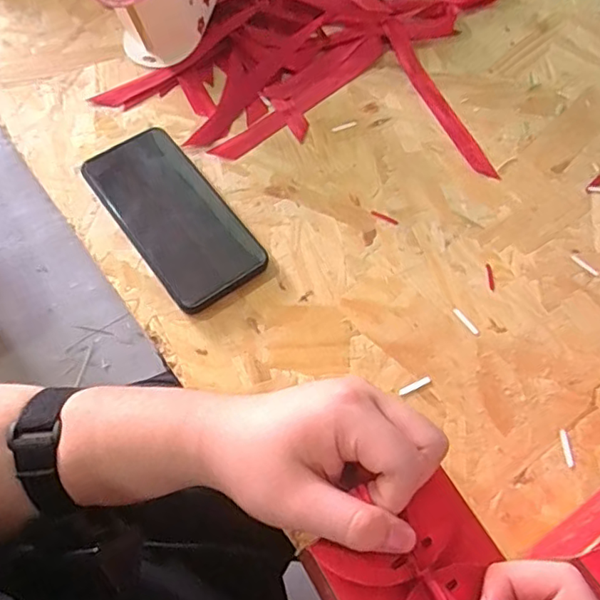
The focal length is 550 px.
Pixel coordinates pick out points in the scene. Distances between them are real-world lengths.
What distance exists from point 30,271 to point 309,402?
43.47 inches

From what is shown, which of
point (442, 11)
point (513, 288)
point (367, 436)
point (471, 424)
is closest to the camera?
point (367, 436)

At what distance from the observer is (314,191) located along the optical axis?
45.9 cm

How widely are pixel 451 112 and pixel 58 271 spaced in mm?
963

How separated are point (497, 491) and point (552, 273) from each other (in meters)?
0.176

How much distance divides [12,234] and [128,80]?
0.871m

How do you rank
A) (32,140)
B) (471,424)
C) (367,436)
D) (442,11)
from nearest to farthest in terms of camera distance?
(367,436) → (471,424) → (32,140) → (442,11)

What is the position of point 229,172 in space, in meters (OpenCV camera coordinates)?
(-0.059, -0.107, 0.464)

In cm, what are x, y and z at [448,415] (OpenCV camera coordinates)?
(10.2, 7.9, 37.8)

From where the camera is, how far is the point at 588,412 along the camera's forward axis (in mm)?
382

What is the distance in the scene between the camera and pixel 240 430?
0.900 feet

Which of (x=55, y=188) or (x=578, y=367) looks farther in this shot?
(x=55, y=188)

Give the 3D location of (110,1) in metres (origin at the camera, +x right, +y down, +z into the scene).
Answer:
(-0.155, -0.243, 0.450)

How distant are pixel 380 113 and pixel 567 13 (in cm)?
24.8

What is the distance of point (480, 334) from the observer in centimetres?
40.4

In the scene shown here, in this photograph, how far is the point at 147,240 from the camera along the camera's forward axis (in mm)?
414

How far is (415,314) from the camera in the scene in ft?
1.349

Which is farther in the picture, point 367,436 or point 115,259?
point 115,259

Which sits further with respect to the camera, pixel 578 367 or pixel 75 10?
pixel 75 10

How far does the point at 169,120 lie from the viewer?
0.488 meters

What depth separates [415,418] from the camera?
27.2 cm

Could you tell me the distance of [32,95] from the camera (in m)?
0.500

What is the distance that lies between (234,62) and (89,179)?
0.603ft
